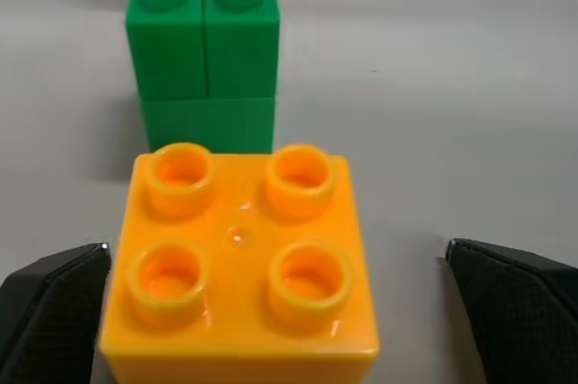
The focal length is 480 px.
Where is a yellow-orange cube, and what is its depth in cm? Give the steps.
Position in the image: (241, 336)
Edges: (110, 291), (369, 291)
Apparent span = 369 - 110 = 259 px
Physical span: about 3.5 cm
Distance from the camera = focal length * physical span / apparent span = 480 * 3.5 / 259 = 6.5 cm
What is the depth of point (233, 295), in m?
0.064
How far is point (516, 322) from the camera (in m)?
0.074
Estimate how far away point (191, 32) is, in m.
0.094
